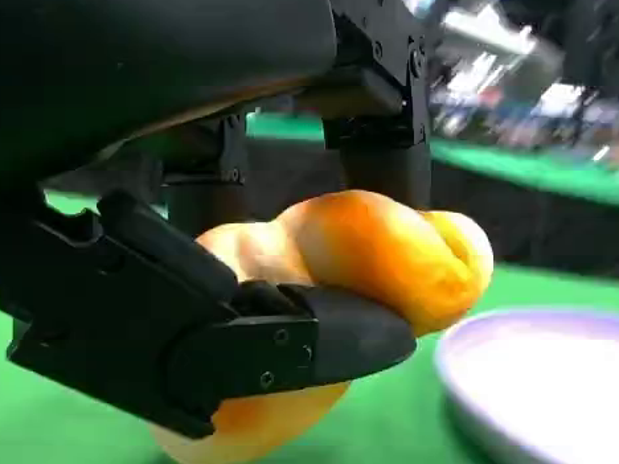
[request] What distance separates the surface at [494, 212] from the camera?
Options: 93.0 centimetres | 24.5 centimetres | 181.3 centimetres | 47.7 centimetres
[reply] 93.0 centimetres
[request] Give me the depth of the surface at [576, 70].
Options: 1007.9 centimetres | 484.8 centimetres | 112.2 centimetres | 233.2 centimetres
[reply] 233.2 centimetres
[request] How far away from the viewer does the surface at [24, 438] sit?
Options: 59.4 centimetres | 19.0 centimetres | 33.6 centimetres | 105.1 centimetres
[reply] 19.0 centimetres
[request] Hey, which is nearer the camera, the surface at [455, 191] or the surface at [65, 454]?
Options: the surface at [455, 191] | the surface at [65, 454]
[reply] the surface at [65, 454]
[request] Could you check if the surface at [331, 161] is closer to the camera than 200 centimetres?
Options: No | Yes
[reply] Yes
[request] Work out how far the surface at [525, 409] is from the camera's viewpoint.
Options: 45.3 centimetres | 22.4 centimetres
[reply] 22.4 centimetres
